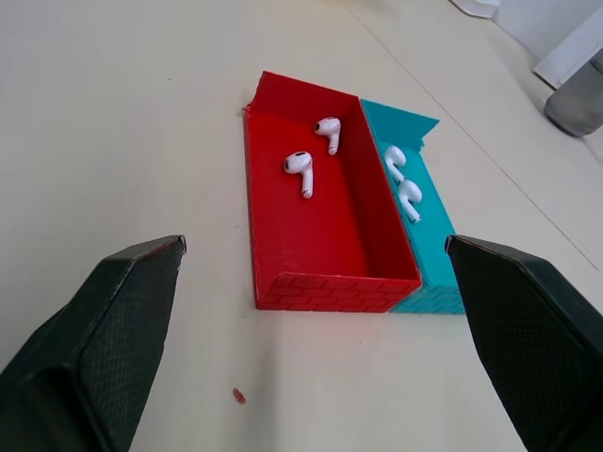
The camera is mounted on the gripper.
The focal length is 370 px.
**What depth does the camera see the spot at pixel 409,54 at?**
about 17.7 inches

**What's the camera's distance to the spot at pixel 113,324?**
about 2.5 inches

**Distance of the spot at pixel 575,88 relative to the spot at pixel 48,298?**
about 24.1 inches

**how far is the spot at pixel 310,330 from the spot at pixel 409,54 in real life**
about 15.7 inches

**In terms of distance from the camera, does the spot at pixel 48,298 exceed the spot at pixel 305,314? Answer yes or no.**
no

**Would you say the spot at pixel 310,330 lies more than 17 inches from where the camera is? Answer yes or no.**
no

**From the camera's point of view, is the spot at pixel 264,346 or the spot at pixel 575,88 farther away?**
the spot at pixel 575,88

